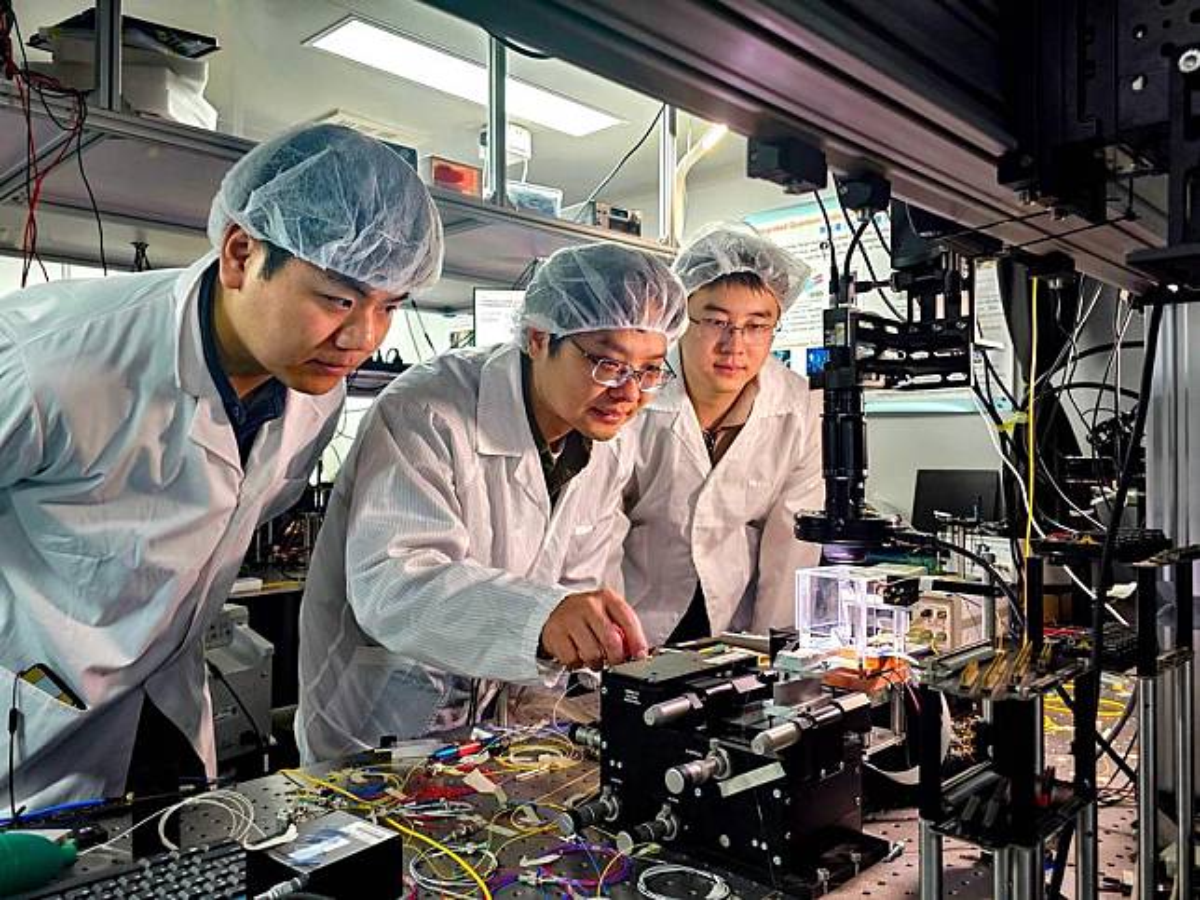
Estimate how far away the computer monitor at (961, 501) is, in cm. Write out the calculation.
Endpoints: (913, 500), (1000, 500)
True size ~ 31.4 cm
Size in pixels = 1000 - 913 = 87 px
Focal length ~ 910 px
Depth = focal length * true size / size in pixels = 910 * 31.4 / 87 = 328.4 cm
